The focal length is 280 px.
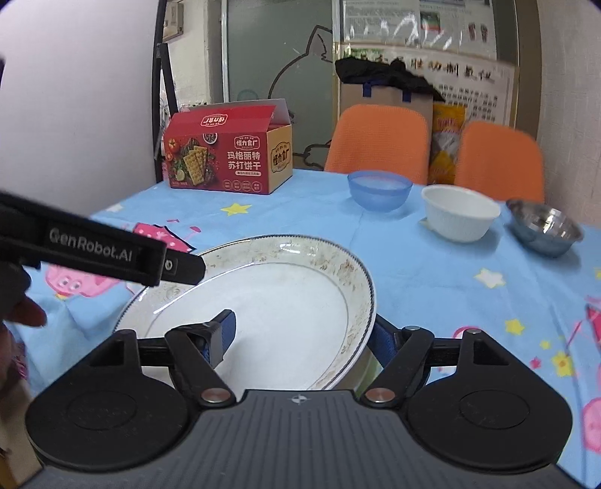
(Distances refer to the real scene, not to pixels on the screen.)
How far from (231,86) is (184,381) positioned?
1.871m

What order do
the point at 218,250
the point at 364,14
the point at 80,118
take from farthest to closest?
the point at 364,14 → the point at 80,118 → the point at 218,250

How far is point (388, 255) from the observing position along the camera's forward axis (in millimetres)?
305

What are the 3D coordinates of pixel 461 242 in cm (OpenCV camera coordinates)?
(21.2, -0.4, 32.6)

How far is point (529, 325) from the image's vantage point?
0.189m

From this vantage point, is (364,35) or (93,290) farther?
(364,35)

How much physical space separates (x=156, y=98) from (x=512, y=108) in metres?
1.512

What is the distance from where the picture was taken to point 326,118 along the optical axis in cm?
144.5

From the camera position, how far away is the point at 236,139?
0.439 m

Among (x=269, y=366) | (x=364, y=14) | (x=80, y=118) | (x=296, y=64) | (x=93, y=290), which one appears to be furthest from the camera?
(x=296, y=64)

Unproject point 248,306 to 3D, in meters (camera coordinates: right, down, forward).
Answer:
(-0.033, 0.039, 0.172)

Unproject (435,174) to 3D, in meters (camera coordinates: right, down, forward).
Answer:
(0.620, -0.321, 1.154)

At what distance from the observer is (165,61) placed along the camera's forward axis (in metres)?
0.569

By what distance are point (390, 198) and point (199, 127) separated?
356 mm

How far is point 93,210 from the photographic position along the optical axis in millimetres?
589

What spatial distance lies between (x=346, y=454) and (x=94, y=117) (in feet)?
2.523

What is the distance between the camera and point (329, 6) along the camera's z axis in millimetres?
1091

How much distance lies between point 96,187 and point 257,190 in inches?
18.61

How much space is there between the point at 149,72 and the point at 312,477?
2.838 feet

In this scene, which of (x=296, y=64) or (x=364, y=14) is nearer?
(x=364, y=14)

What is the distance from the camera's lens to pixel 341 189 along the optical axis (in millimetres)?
492

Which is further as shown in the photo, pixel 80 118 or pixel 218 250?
pixel 80 118

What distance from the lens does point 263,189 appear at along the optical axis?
471 millimetres
